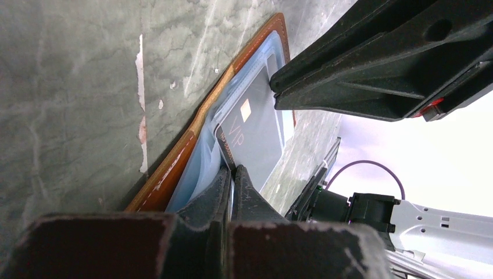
To get the brown cover at x=151, y=200 more centred, should the arm rotate the camera a bit left?
yes
If you pull the brown cover at x=151, y=200 toward the centre of the photo, on which side of it are you, left or right?
right
